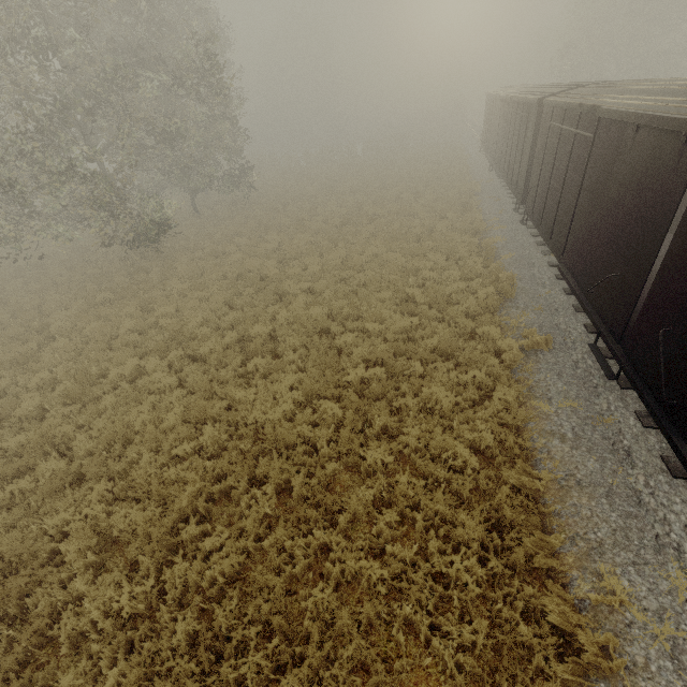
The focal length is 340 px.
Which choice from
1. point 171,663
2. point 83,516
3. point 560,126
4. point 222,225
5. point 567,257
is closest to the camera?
point 171,663

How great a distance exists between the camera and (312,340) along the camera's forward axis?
1071cm

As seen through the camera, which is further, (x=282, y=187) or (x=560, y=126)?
(x=282, y=187)

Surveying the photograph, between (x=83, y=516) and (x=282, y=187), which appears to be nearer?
(x=83, y=516)

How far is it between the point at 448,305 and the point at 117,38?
21470 millimetres

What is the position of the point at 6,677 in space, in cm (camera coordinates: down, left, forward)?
(460, 463, 472)

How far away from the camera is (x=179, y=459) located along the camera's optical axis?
7617 millimetres

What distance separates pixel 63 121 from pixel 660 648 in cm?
2044

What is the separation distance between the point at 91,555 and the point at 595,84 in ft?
57.5

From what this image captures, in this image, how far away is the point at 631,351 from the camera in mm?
5914

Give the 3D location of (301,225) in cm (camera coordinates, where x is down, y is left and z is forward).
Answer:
(-673, 243, 1967)

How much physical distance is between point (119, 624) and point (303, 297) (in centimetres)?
950

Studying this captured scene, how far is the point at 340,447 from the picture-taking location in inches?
290

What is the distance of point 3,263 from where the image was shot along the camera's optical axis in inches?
823

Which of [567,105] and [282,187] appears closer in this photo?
[567,105]

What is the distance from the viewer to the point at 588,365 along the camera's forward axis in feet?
25.8

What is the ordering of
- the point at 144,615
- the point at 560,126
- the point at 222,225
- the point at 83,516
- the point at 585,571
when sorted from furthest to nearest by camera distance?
the point at 222,225, the point at 560,126, the point at 83,516, the point at 144,615, the point at 585,571

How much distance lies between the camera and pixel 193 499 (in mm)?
6426

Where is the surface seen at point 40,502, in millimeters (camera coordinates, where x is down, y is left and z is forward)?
(2931, 5576, 6316)

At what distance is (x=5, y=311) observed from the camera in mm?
14398

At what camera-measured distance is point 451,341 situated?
9.27 m
